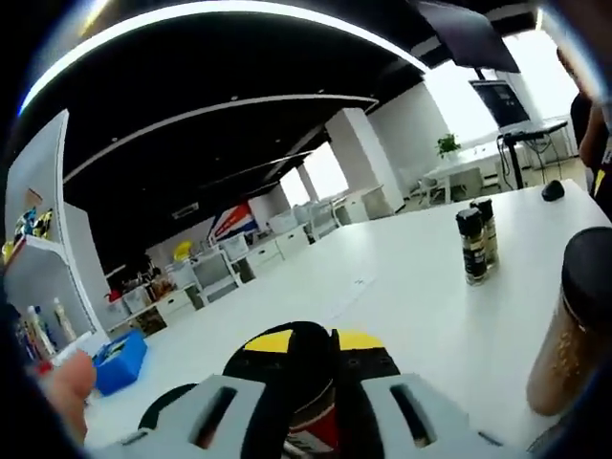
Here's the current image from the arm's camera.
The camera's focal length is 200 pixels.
Q: What's the depth of the point at (356,167) in this frame? A rough figure will do.
A: 14 ft
Q: Please identify which of the point at (311,251) and the point at (268,208) is nearest the camera.
A: The point at (311,251)
Q: Relative to the point at (337,280), how far back does the point at (376,208) sit? A rough figure will do.
A: 12 ft
